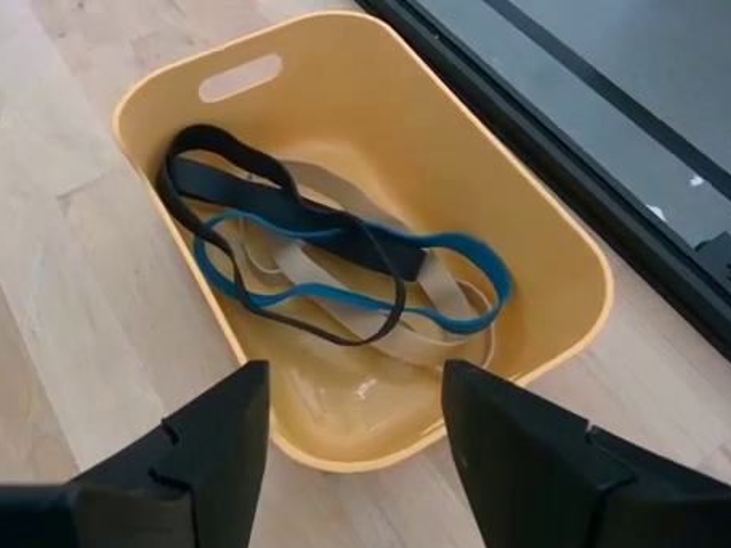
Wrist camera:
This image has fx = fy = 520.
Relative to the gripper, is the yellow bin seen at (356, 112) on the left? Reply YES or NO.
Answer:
NO
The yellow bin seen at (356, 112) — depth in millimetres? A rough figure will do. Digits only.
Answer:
295
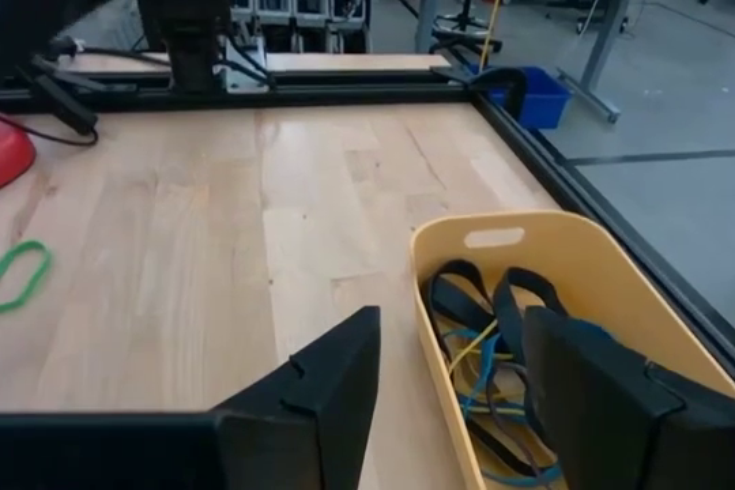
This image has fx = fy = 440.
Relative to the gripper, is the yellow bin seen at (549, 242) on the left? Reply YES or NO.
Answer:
NO
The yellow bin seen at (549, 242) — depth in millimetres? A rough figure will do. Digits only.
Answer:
329
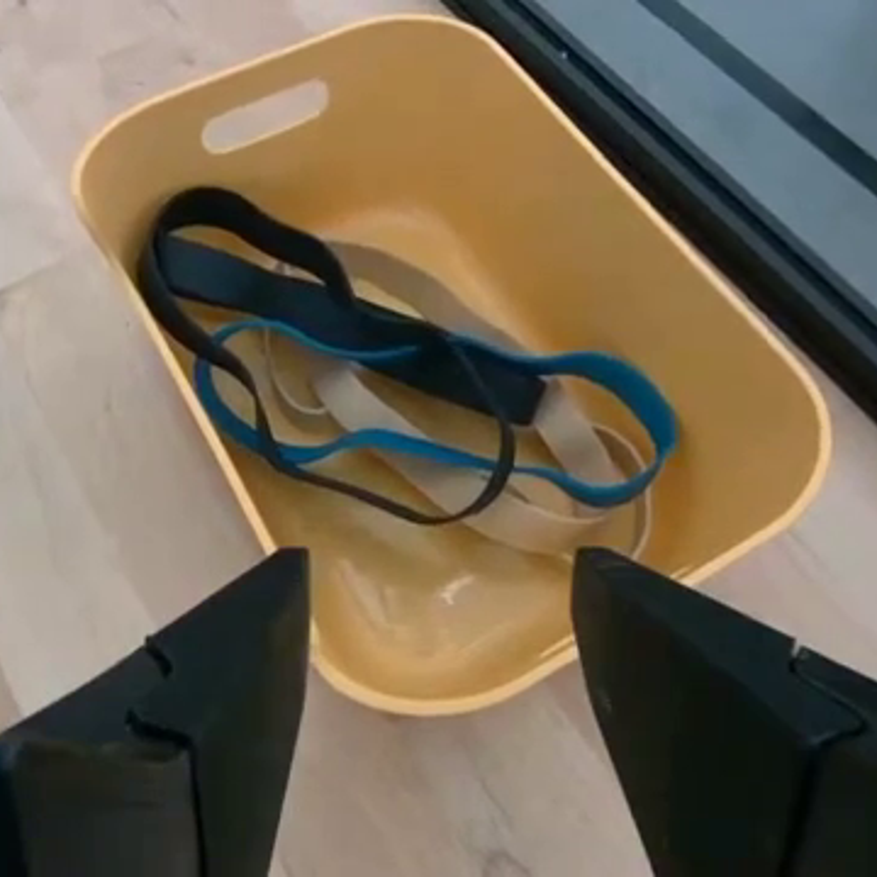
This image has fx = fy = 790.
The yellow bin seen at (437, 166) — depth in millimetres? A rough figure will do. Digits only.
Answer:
296
